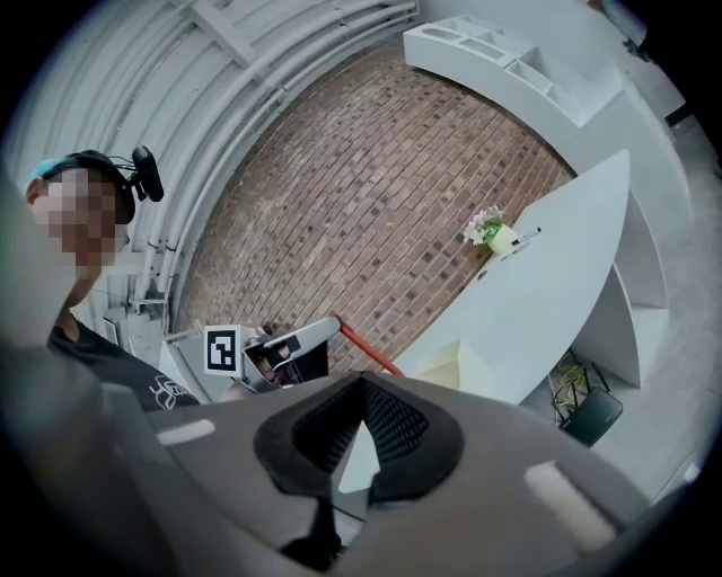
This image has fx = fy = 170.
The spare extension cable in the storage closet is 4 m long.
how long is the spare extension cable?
4 m
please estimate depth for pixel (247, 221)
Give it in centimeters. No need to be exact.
The scene depth at pixel (247, 221) is 100 cm.
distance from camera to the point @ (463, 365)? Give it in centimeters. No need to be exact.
Seen from the camera, the point @ (463, 365) lies at a depth of 24 cm.
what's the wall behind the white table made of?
reddish-brown brick
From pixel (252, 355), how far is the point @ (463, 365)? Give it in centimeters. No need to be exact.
As the crow flies, pixel (252, 355) to the point @ (463, 365) is 31 cm.
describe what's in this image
Fisheye view past a gripper's black jaws of a room with a brick wall, a white table with a potted flower on it, white shelving, and a person in a cap at the left next to a device with a black-and-white square marker.
